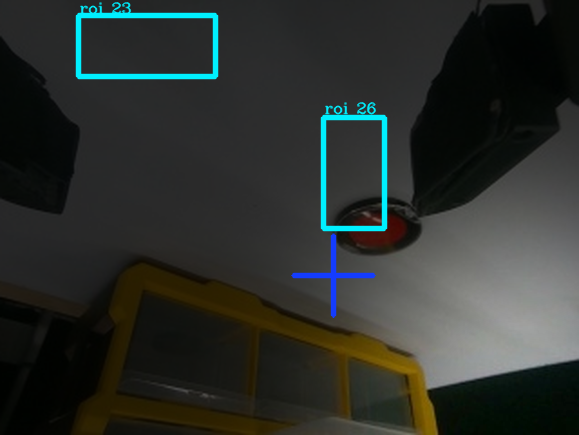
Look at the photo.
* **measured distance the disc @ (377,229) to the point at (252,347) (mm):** 173
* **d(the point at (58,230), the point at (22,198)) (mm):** 262
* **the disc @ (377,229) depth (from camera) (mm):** 281
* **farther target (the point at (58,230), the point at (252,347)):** point at (252,347)
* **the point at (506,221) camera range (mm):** 282
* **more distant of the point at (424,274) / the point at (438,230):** point at (424,274)
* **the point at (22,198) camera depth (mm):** 77
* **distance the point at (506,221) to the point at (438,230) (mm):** 46
